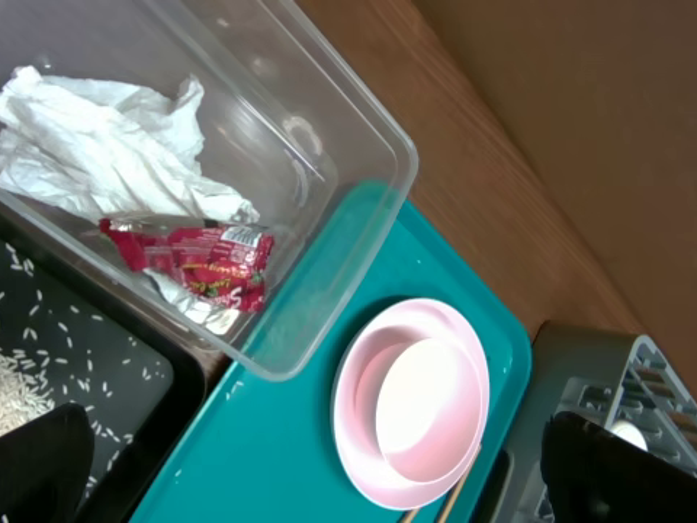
Input: Distance of the spot at pixel (343, 363) from the lens in centimeters?
Output: Roughly 39 centimeters
Input: Determine whether the spot at pixel (414, 79) is located at a distance greater than 80 centimeters from the camera.
Output: No
Input: What depth does the camera see the spot at pixel (439, 141) at in centimeters?
Output: Roughly 49 centimeters
